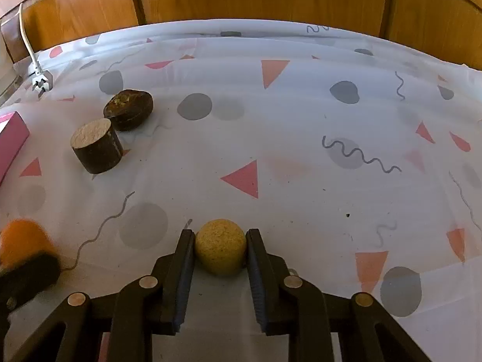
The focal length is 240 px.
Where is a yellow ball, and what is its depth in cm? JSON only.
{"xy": [221, 251], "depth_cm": 10.4}
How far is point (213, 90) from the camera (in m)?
0.209
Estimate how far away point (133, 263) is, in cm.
11.7
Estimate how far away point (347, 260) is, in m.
0.109
